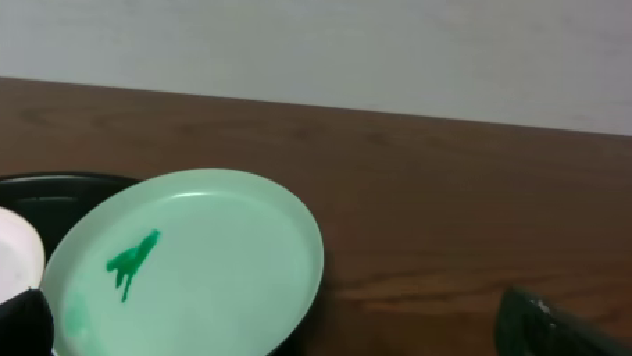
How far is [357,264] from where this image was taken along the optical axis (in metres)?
0.359

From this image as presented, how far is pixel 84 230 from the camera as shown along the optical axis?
305 mm

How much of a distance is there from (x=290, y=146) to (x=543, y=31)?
1.057ft

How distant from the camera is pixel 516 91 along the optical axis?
58.3cm

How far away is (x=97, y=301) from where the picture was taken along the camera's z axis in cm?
28.0

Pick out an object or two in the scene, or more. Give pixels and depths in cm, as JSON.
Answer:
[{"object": "back mint plate", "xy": [192, 282], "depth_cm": 29.8}]

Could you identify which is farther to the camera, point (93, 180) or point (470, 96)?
point (470, 96)

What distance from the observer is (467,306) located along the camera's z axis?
336 millimetres

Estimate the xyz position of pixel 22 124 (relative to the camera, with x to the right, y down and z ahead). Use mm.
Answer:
(-348, -63, 496)

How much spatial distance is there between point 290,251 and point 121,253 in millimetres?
120

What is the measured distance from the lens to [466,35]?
21.62 inches

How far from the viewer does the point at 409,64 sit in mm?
568

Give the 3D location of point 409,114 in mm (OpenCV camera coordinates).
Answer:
(120, -83, 605)

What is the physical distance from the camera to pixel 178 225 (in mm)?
330

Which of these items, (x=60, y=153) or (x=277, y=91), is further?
(x=277, y=91)

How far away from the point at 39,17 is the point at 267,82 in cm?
30.9

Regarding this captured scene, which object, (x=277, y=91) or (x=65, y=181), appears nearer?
(x=65, y=181)

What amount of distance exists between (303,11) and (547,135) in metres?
0.340
